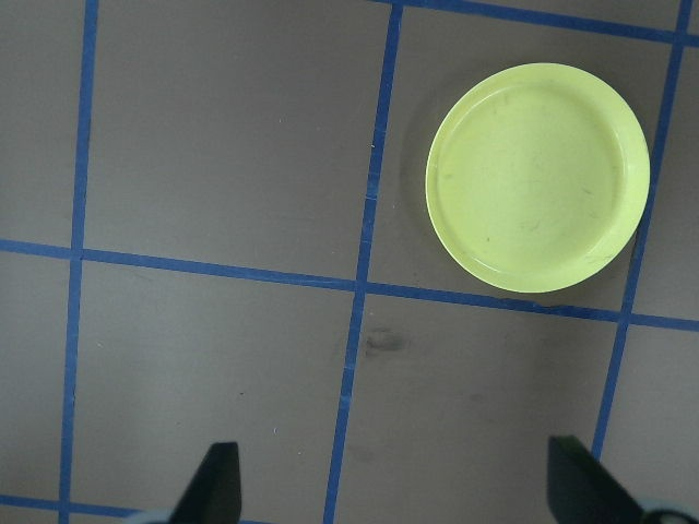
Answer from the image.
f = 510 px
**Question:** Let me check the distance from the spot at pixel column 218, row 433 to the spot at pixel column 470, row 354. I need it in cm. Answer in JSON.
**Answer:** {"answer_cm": 24.1}

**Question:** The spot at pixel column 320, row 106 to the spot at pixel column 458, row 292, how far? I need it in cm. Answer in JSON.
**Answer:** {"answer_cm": 19.9}

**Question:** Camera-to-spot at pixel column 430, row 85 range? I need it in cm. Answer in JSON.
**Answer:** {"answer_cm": 42.1}

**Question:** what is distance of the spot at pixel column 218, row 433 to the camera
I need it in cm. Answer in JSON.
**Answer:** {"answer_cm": 46.4}

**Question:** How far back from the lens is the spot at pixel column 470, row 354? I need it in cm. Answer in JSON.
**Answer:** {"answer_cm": 45.8}

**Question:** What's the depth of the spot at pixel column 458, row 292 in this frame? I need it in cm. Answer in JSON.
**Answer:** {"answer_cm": 44.9}

